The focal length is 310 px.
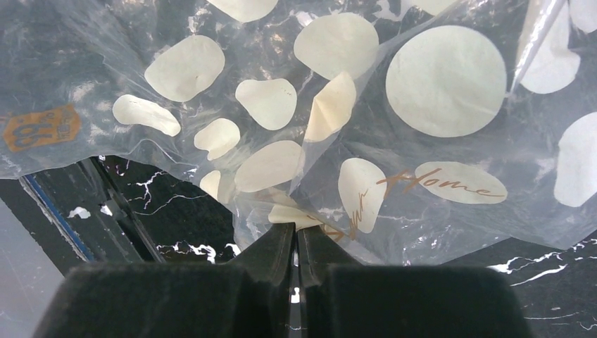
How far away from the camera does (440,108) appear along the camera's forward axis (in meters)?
0.142

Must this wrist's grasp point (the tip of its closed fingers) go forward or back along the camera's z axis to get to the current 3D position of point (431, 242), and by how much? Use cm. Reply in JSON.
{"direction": "forward", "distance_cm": 2.5}

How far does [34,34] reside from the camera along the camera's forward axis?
19.1 cm

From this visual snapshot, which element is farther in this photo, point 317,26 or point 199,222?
point 199,222

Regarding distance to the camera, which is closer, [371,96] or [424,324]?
[424,324]

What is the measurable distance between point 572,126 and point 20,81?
1.018 ft

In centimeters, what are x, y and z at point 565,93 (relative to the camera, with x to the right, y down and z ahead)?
(11.5, -3.4, 13.0)

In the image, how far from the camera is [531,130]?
0.139 meters

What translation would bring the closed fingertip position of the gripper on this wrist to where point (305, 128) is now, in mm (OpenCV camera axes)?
(5, -43, 17)

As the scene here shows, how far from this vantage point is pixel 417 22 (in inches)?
5.31

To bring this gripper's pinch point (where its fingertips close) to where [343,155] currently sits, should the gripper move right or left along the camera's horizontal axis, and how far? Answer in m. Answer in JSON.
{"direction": "right", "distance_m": 0.026}

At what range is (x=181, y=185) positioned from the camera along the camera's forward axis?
218 mm

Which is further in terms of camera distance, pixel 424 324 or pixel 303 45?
pixel 303 45

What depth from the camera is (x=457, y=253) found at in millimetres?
175

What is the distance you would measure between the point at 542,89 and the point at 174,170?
21.0 centimetres

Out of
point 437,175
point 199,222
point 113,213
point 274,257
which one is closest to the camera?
point 274,257

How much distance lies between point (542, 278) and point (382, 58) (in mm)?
151

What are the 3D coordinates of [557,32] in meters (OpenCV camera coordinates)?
(0.104, -0.056, 0.122)

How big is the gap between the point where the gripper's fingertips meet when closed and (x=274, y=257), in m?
0.065

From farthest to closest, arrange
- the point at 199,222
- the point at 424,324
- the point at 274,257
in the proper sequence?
the point at 199,222, the point at 274,257, the point at 424,324

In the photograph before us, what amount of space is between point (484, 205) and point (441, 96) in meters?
0.063

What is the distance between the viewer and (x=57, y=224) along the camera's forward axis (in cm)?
28.0

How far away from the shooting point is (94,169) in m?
0.243

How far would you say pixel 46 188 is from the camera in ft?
0.876

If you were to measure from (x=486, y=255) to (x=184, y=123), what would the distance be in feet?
0.642

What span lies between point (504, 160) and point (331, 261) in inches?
4.53

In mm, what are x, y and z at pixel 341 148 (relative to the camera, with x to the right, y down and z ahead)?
(22, -13, 163)
